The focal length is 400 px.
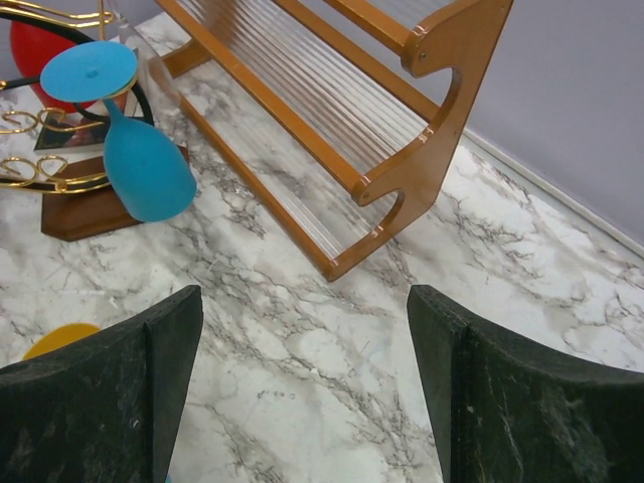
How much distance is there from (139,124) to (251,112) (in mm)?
294

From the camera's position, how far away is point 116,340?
92mm

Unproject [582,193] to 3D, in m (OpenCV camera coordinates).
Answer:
(0.361, -0.069, 0.548)

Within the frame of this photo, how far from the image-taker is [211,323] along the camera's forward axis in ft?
1.603

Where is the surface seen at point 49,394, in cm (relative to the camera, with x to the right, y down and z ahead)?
(-4.5, 2.5, 6.4)

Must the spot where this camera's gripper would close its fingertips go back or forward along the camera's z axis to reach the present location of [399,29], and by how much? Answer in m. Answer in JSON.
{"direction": "forward", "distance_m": 0.132}

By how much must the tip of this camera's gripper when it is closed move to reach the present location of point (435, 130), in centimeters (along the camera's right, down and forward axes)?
(11.4, -12.7, 23.1)

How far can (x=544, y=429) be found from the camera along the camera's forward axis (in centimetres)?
6.2

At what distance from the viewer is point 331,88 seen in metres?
0.671

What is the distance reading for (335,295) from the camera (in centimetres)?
50.0

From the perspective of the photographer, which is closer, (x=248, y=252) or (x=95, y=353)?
(x=95, y=353)

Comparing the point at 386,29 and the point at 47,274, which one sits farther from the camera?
the point at 47,274

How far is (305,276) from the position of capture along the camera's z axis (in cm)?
51.4

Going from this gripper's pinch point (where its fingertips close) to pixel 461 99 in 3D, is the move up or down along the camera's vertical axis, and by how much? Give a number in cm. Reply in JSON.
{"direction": "up", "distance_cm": 15.1}

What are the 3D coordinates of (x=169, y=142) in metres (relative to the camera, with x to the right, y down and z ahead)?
(-0.160, -0.105, 0.409)

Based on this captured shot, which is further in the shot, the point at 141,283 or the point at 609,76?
the point at 141,283

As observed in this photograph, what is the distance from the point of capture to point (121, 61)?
324 mm

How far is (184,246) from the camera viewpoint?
1.772 feet

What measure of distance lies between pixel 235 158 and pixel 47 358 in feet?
1.703

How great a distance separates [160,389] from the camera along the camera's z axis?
0.355 ft

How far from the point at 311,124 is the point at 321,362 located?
0.373 meters

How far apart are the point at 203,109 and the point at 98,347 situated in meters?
0.641

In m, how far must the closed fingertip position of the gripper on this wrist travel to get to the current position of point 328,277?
0.347

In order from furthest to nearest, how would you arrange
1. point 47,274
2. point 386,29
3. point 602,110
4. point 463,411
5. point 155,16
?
point 155,16, point 47,274, point 602,110, point 386,29, point 463,411

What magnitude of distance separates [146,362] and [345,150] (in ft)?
1.775

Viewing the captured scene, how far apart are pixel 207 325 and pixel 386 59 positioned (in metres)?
0.384

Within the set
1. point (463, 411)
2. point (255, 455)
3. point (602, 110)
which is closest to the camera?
point (463, 411)
